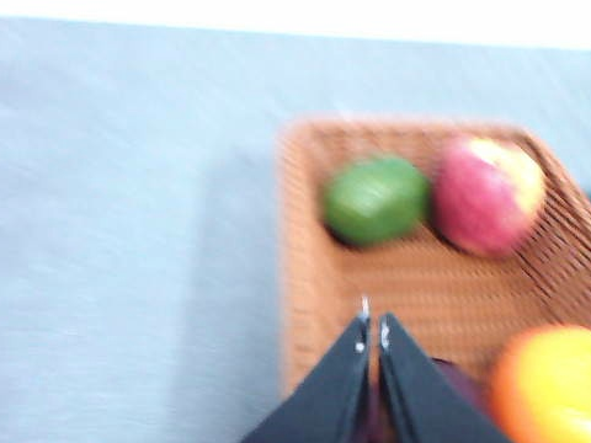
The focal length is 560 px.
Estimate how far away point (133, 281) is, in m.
0.352
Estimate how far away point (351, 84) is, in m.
0.602
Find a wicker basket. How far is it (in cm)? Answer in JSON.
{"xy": [573, 275], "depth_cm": 34.7}
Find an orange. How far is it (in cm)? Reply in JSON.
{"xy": [575, 398], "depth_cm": 23.9}
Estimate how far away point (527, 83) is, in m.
0.656
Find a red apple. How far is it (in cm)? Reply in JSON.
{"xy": [490, 191], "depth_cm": 34.7}
